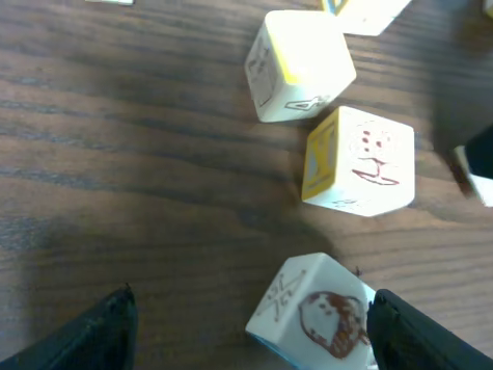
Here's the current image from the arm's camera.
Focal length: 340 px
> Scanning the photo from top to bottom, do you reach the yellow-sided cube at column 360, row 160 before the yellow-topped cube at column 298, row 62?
no
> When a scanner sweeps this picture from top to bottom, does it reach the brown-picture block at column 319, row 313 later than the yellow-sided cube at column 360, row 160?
yes
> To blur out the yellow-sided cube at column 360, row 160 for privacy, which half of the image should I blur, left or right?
right
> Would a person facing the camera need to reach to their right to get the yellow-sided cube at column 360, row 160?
no
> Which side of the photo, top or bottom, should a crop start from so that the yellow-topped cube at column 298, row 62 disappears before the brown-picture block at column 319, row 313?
top
